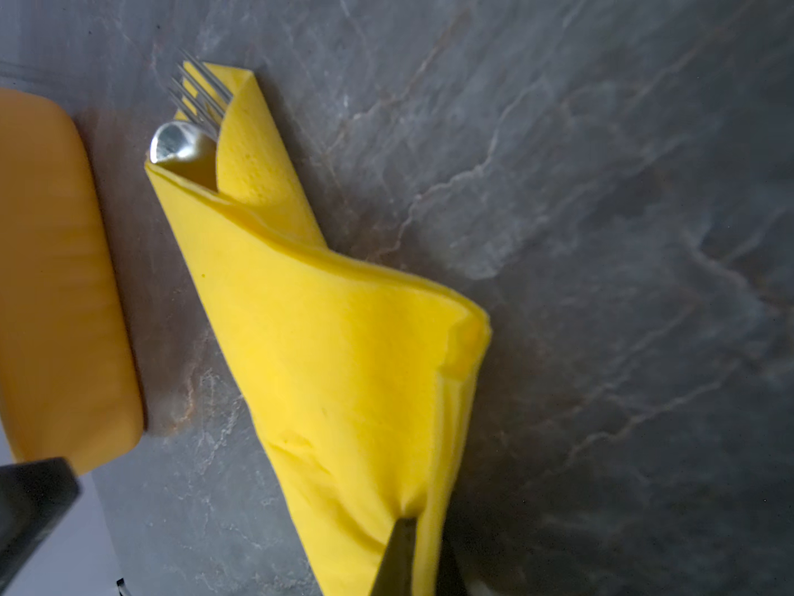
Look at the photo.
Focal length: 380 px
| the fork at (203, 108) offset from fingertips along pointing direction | 0.087 m |
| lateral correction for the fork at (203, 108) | left |
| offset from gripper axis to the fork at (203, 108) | 0.072 m left and 0.091 m up |
